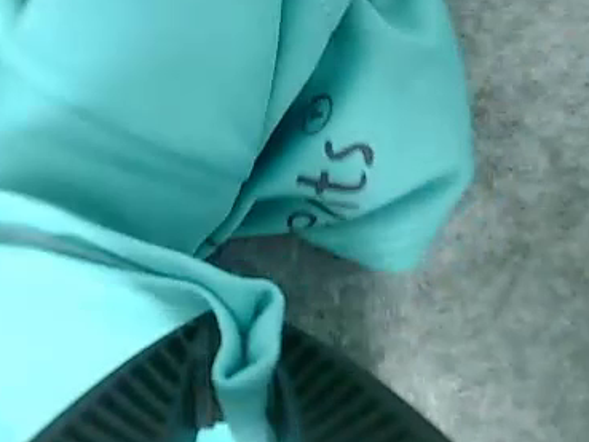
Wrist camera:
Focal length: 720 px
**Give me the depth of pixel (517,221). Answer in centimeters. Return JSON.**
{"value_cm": 21.9}

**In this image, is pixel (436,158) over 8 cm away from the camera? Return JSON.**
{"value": true}

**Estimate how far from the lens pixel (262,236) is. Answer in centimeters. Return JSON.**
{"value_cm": 22.6}

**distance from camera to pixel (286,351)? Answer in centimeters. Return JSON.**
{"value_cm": 12.3}

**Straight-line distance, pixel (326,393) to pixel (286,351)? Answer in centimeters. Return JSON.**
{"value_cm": 1.5}

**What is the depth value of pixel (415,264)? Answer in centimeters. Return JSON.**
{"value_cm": 21.7}

